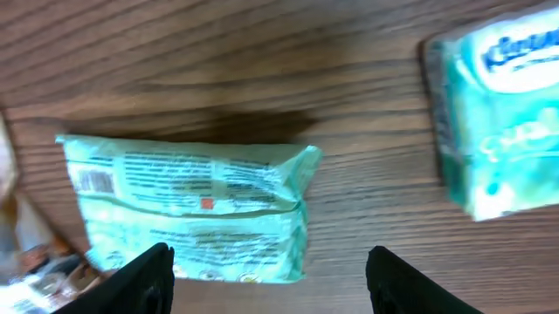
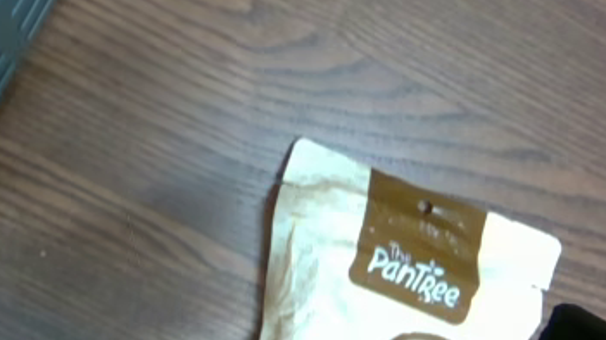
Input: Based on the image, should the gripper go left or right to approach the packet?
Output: right
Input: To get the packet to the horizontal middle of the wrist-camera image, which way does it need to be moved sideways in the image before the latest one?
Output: right
